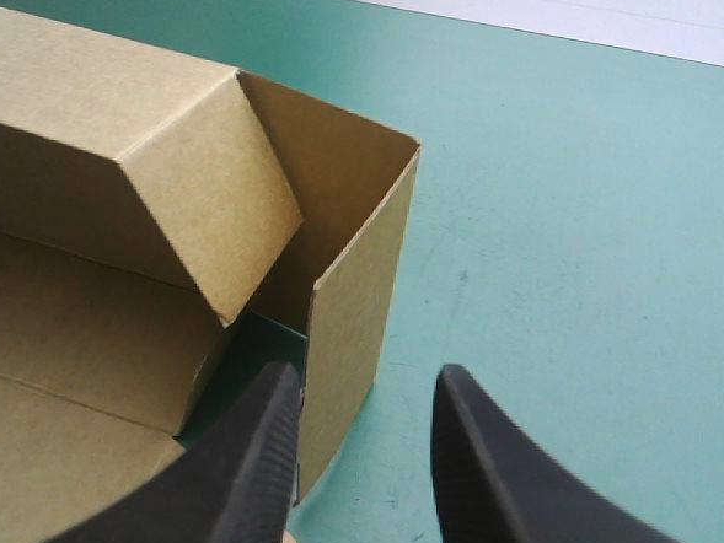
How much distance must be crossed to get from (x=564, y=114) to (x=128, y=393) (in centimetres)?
45.3

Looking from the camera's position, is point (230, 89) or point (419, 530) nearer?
point (230, 89)

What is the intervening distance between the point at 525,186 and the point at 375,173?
26.4 centimetres

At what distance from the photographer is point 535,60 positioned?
2.068ft

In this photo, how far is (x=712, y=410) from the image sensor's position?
40.8cm

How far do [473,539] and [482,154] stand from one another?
0.482m

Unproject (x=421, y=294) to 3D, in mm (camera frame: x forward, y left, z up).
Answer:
(445, -43, -17)

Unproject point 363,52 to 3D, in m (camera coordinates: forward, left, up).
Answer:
(0.621, -0.001, 0.227)

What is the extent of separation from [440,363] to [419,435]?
0.053m

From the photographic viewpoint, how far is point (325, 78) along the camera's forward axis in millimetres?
591

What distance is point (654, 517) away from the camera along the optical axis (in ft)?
1.199

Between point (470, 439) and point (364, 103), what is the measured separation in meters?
0.513

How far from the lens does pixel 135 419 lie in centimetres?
37.4

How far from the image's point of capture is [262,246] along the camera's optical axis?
31.1 centimetres

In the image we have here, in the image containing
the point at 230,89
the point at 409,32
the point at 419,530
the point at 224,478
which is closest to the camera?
the point at 224,478

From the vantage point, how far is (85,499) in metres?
0.346

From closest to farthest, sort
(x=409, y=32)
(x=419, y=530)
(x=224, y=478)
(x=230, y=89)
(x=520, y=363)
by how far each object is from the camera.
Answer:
(x=224, y=478)
(x=230, y=89)
(x=419, y=530)
(x=520, y=363)
(x=409, y=32)

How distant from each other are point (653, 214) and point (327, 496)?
35.2cm

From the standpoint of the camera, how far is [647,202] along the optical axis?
0.517 m

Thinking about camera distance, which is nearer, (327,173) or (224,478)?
(224,478)

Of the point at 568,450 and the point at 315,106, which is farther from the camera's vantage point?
the point at 568,450

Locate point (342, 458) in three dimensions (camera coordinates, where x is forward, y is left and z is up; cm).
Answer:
(37.1, 1.2, -11.3)

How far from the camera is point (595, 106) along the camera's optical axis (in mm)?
592
